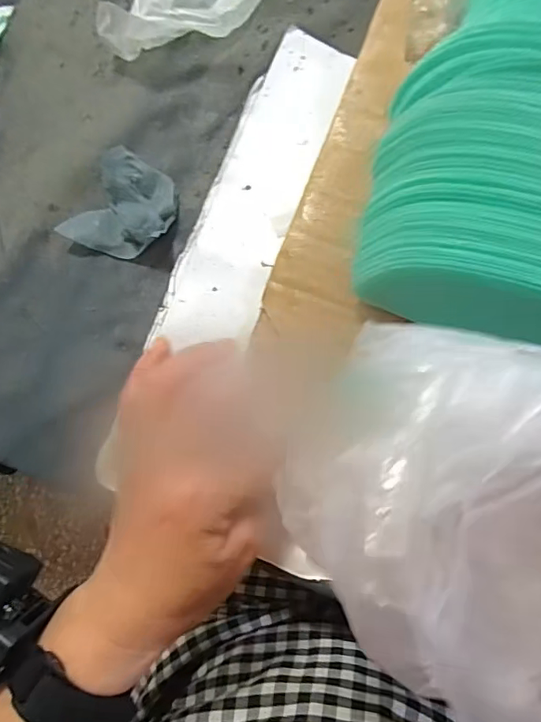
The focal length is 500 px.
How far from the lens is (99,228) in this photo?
30.8 cm

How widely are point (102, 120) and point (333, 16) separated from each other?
0.16 m

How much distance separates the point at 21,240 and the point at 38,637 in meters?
0.23

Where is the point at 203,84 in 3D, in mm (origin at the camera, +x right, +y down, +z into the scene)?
(-43, -175, 324)

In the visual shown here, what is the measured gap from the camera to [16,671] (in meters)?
0.22

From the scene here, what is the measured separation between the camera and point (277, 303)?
29.5 cm

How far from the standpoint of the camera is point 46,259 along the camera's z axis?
1.029 feet

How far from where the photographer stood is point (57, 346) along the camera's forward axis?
0.31m

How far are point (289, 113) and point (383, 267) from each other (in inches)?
5.33

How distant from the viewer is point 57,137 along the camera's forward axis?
32.1cm

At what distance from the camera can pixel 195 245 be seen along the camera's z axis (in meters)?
0.31

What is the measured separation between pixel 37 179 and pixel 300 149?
167 millimetres

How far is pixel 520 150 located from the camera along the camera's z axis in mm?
238

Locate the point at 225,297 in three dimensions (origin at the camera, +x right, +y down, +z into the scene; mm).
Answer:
(-28, -38, 306)

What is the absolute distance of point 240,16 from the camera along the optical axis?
0.32m

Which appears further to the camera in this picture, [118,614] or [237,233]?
[237,233]

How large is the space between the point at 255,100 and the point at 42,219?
0.15 meters

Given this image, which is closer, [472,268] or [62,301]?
[472,268]

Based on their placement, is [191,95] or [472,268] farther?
[191,95]

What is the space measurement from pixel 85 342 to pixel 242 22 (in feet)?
0.73

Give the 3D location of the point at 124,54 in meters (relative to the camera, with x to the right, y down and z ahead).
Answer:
(-0.094, -0.194, 0.324)
